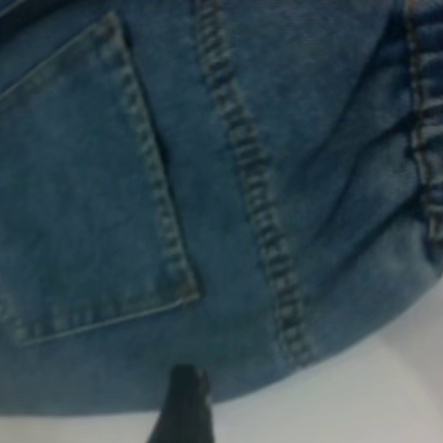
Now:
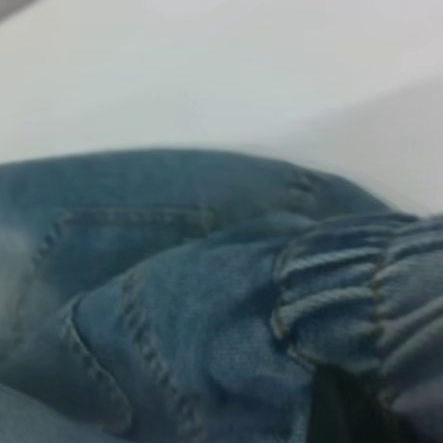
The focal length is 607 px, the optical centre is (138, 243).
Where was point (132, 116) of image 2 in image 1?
out of view
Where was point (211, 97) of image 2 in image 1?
out of view
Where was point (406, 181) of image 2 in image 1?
out of view
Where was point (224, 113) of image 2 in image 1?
out of view
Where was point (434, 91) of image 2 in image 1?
out of view
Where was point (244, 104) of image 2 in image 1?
out of view
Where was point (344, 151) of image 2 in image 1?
out of view
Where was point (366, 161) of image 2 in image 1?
out of view
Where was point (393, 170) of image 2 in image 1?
out of view
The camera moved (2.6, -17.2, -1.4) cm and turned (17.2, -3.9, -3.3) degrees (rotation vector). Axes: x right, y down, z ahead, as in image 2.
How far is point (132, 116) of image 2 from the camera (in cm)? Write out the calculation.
Match in image 1: out of view, so can't triangulate
Depth by eye ~ 32.2 cm
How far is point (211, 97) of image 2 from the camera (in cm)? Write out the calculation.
Match in image 1: out of view, so can't triangulate
Depth by eye ~ 28.8 cm
